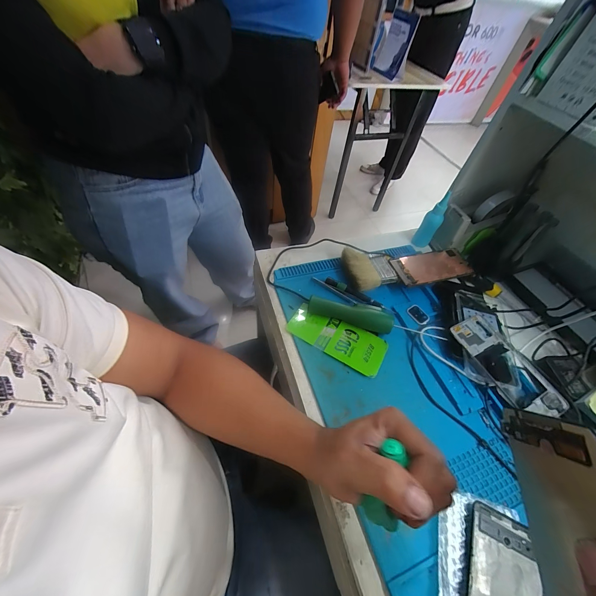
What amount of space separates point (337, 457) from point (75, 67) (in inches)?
21.57

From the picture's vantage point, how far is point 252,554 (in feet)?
1.31

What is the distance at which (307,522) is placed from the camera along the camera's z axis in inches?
18.41

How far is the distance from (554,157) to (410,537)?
674 millimetres

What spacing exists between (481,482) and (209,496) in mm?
326

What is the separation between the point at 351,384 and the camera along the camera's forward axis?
39.0 centimetres

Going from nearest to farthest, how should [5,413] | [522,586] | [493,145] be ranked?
[5,413] → [522,586] → [493,145]

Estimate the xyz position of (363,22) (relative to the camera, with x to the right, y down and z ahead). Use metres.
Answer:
(0.254, -1.072, 1.056)

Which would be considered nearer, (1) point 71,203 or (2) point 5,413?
(2) point 5,413

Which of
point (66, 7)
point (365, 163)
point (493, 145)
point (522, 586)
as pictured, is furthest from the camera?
point (365, 163)

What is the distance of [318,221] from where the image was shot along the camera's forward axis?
72.29 inches

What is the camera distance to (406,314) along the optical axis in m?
0.47

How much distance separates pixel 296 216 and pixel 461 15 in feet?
3.77

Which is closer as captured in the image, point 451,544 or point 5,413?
point 5,413

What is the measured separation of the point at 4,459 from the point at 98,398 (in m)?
0.06

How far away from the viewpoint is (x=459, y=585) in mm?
265

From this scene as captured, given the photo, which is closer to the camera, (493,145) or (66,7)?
(66,7)

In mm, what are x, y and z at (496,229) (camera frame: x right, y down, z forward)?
(386, -133, 527)

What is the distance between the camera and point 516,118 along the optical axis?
44.2cm

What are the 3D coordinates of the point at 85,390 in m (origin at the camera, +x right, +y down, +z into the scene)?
(-0.173, 0.075, 0.221)

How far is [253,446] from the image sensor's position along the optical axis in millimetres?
298

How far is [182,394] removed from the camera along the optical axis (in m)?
0.33

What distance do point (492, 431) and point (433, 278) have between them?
250 millimetres
